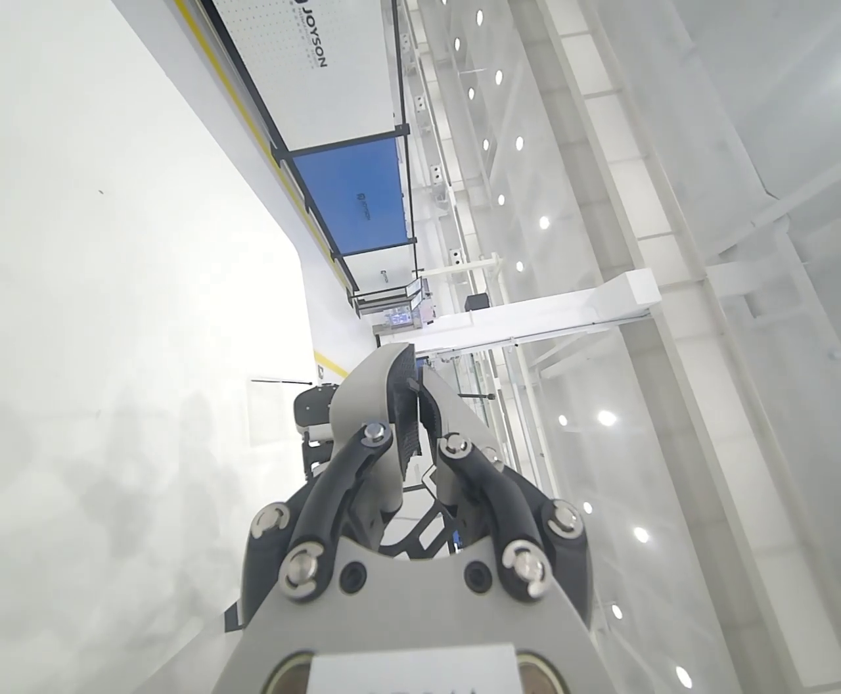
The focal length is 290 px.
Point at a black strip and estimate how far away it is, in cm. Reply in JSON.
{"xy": [401, 129], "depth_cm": 208.1}
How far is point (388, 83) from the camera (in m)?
1.78
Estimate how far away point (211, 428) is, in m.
0.31
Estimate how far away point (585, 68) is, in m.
3.47
